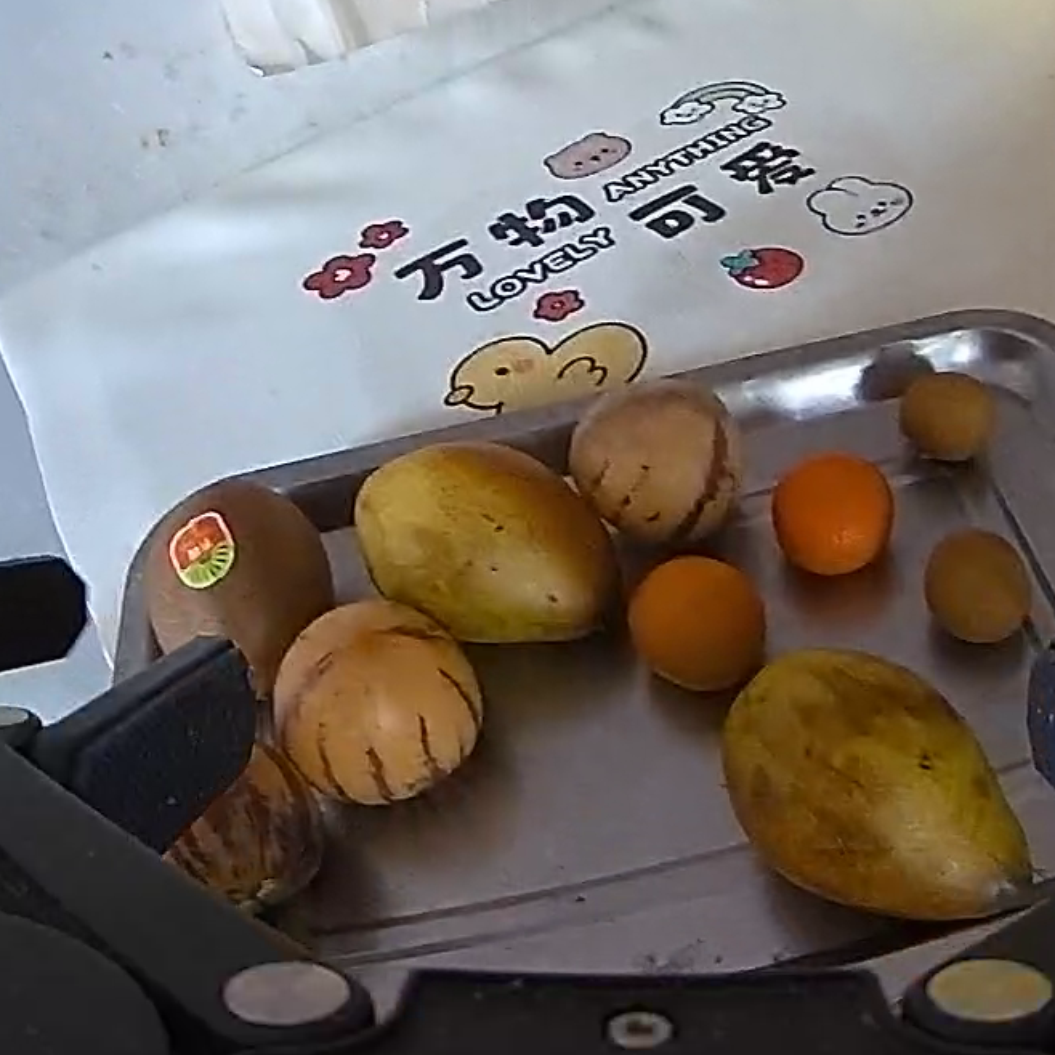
To narrow the gap between the small fruit located at (978, 589) and the orange fruit located at (693, 618) by nudging only the orange fruit located at (693, 618), which side of the orange fruit located at (693, 618) do you touch, left or right, in the camera's view?
(A) left
(B) right
Answer: A
Which direction, right or left, should a viewer glance to move from the orange fruit located at (693, 618) over to the small fruit located at (978, 589) in this picture?
(A) right
(B) left
Answer: A
